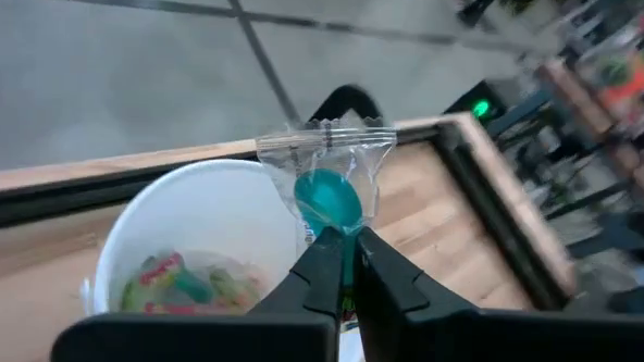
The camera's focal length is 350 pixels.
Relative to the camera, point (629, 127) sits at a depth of 128.2 centimetres.
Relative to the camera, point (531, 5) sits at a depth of 495.9 centimetres.
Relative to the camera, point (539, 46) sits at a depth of 506.8 centimetres.
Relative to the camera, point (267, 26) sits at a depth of 203.3 centimetres.
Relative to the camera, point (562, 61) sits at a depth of 144.1 centimetres.
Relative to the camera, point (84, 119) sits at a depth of 119.8 centimetres.
